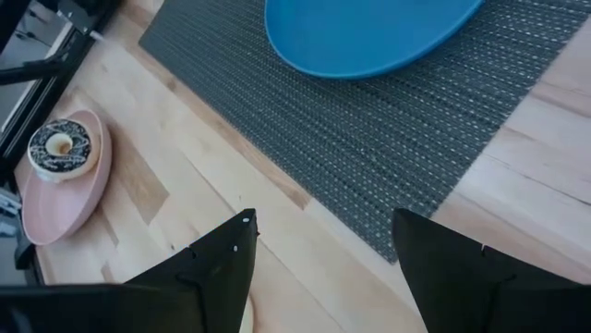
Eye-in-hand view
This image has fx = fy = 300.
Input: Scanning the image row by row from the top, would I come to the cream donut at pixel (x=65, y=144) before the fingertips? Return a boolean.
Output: true
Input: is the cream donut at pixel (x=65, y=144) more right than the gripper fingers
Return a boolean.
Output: false
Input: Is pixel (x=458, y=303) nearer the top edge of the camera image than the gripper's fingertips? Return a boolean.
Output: false
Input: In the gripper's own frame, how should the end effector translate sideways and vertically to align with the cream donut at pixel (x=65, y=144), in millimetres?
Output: 320mm to the left, then 54mm down
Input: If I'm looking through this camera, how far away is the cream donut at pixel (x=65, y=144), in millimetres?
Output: 398mm
